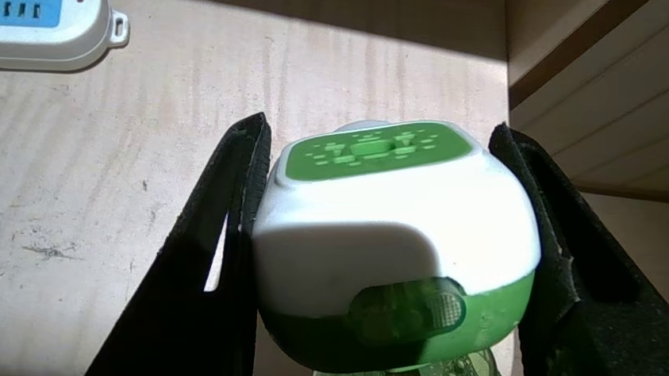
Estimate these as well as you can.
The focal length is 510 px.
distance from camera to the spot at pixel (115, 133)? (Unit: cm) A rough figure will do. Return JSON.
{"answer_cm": 26}
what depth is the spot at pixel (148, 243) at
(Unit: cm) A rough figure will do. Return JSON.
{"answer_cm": 25}
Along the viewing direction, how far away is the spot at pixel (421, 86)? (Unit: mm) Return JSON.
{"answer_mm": 309}
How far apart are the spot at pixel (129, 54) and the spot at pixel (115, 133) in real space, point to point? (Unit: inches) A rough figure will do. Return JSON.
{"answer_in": 2}
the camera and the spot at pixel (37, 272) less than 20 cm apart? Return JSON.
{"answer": false}
